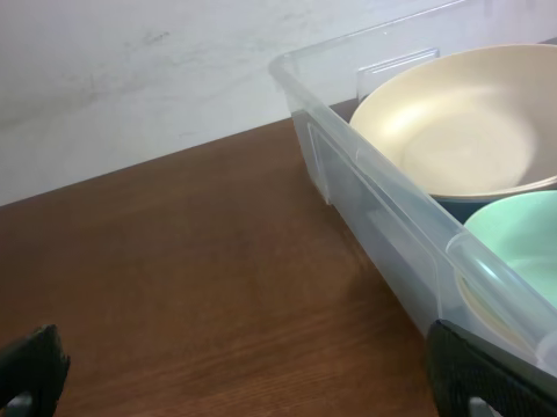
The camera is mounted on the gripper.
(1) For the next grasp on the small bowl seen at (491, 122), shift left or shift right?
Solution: right
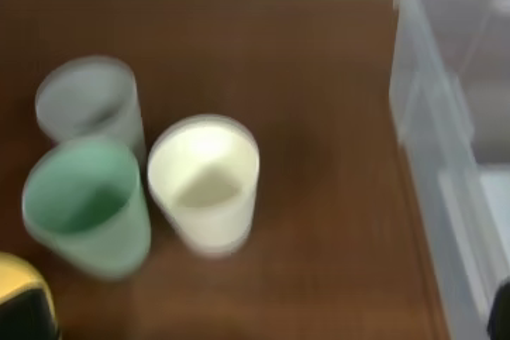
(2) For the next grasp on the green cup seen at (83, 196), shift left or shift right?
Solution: left
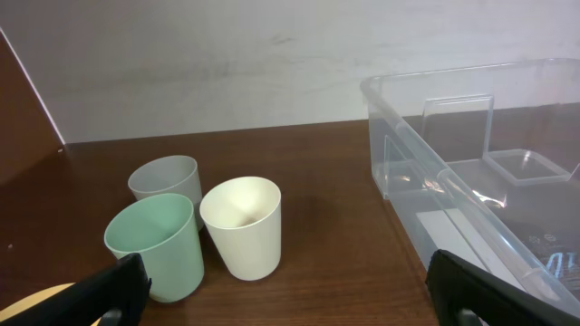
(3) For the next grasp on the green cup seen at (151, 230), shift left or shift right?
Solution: left
